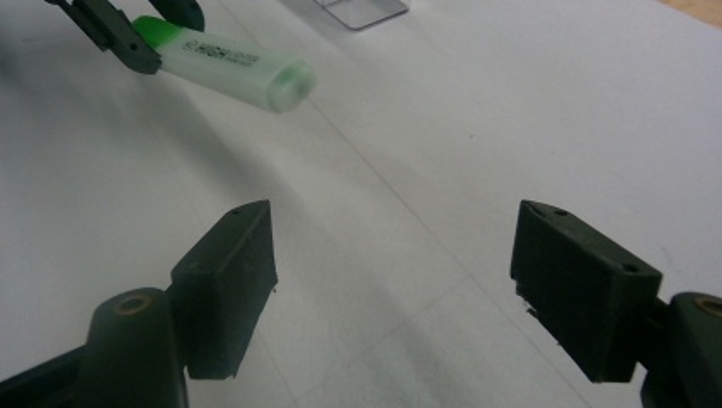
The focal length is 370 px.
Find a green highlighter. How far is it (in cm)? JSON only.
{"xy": [259, 75], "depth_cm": 14.6}
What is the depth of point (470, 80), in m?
0.250
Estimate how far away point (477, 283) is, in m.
0.170
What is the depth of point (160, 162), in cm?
20.9
